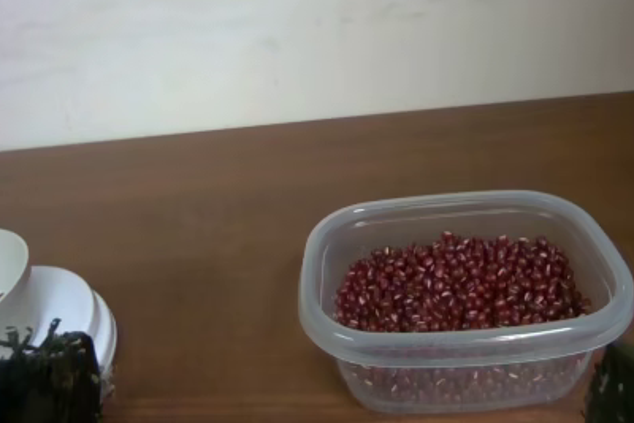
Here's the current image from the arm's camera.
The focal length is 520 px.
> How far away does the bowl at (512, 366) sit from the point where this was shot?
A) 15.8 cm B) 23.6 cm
B)
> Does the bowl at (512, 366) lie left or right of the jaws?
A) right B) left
A)
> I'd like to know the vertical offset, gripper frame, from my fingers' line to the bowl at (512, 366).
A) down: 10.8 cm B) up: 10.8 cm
A)
